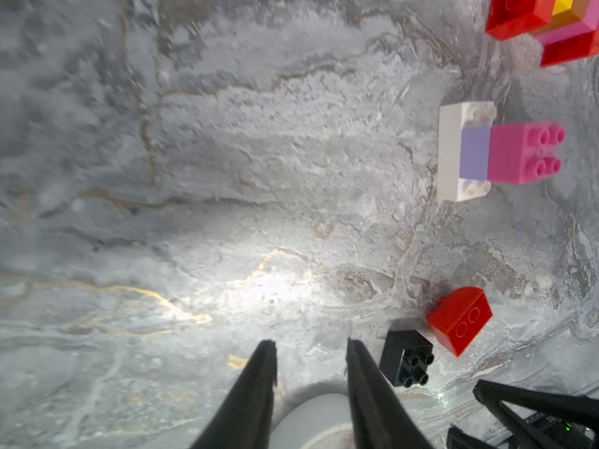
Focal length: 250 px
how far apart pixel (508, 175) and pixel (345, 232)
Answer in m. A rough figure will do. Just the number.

0.10

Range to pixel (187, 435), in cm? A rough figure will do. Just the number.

17

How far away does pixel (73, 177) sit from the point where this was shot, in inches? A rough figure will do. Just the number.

5

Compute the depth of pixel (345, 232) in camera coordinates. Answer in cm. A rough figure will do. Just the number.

17

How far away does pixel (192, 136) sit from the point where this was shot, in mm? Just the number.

128

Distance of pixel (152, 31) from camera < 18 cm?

Yes.

